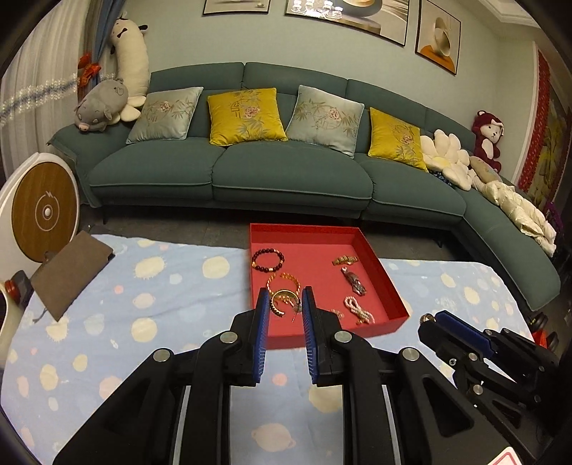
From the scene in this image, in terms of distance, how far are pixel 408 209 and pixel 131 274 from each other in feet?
3.598

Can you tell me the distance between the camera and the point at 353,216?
104.8cm

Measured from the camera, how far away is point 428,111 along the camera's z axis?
127.7cm

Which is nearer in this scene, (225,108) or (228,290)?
(228,290)

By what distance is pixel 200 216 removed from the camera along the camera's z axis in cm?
117.3

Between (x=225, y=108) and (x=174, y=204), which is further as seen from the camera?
(x=225, y=108)

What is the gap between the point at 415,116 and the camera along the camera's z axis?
1285 mm

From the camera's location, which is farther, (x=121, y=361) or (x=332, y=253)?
(x=332, y=253)

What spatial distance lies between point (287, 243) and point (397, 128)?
47.85 inches

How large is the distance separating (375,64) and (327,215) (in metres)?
1.288

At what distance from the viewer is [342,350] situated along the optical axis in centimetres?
7.2

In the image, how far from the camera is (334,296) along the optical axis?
37.7 cm

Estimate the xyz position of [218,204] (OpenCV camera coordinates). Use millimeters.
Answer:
(-307, -159, 945)

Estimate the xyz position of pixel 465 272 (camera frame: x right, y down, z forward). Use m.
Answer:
(0.503, 0.091, 0.472)

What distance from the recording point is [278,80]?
115.6cm

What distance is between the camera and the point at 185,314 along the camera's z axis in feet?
0.998

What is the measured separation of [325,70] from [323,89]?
0.665ft

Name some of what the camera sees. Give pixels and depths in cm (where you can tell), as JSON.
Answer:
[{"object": "twisted gold hoop earring", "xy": [297, 283]}, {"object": "planet-print cloth", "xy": [107, 322], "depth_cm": 25.2}]
